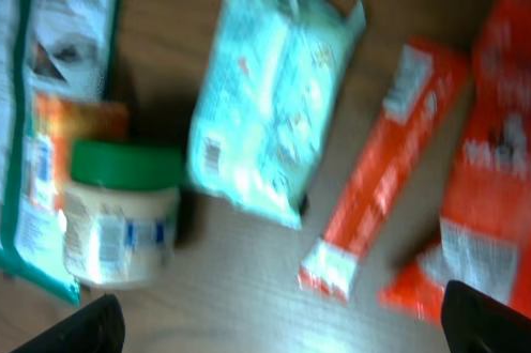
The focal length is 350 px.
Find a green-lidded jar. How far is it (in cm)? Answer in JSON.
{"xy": [125, 175], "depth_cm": 19.3}
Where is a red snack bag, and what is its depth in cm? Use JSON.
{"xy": [430, 80], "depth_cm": 18.0}
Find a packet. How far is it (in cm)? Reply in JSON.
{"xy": [285, 41], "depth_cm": 18.7}
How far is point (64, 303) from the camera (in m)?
0.302
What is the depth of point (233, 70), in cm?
19.7
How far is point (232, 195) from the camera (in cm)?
21.8
